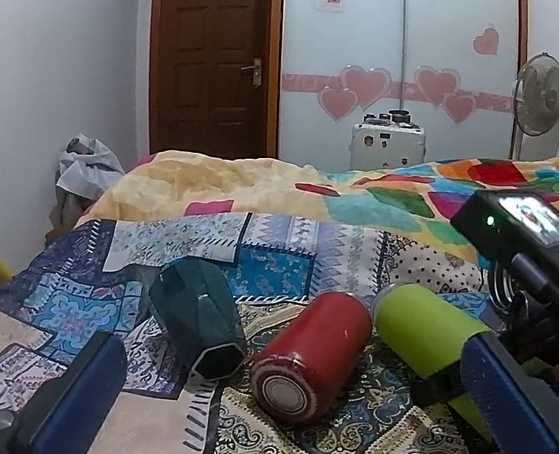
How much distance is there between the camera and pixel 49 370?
16.54 inches

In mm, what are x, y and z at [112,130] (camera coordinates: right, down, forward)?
(-1052, -599, 2330)

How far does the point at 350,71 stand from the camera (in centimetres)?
210.1

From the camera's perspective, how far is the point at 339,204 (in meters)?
0.744

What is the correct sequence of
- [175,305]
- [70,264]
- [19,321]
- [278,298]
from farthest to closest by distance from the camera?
[70,264] > [19,321] > [278,298] > [175,305]

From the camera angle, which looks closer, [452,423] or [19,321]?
[452,423]

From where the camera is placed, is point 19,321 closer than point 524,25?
Yes

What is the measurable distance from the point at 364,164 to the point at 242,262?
54.77 inches

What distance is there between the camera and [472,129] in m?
2.147

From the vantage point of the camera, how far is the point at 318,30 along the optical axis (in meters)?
2.033

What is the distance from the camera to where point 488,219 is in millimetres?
189

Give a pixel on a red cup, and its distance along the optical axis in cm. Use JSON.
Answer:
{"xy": [309, 364], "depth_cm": 24.1}

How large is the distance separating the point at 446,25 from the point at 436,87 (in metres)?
0.388

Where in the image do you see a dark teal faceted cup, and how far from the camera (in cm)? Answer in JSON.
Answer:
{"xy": [199, 322], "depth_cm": 29.5}

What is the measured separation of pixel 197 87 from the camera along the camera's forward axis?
2709 millimetres

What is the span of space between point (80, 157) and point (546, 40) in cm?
254.6

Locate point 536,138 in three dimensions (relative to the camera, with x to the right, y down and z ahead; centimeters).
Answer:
(148.4, -50.8, 194.6)

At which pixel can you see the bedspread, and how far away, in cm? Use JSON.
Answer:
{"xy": [137, 453], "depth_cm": 21.8}

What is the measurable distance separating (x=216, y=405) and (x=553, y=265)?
22.9 centimetres

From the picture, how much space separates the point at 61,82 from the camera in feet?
5.365
